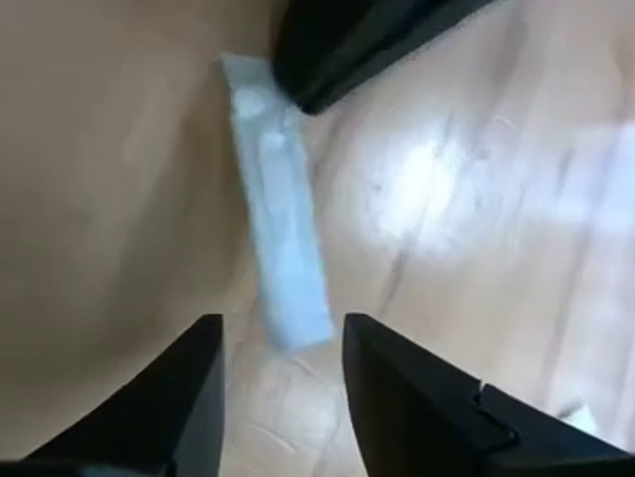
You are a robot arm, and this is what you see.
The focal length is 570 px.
the thin white packet near (264, 111) up/down offset (gripper frame) - up: 4.1 cm
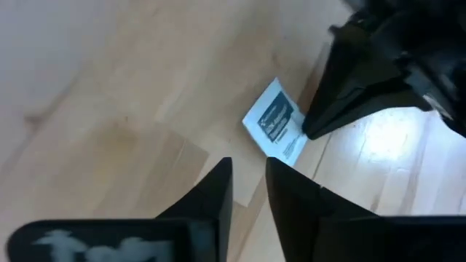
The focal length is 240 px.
the white antiseptic packet up/down offset (gripper frame) - up: 0.1 cm
